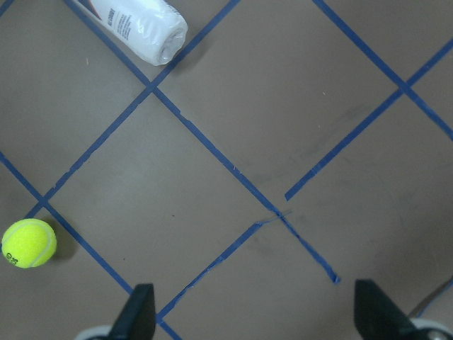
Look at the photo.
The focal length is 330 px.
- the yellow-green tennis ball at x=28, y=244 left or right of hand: Left
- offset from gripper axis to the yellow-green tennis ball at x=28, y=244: 11 inches to the left / 3 inches down
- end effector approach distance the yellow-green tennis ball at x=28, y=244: 11 inches
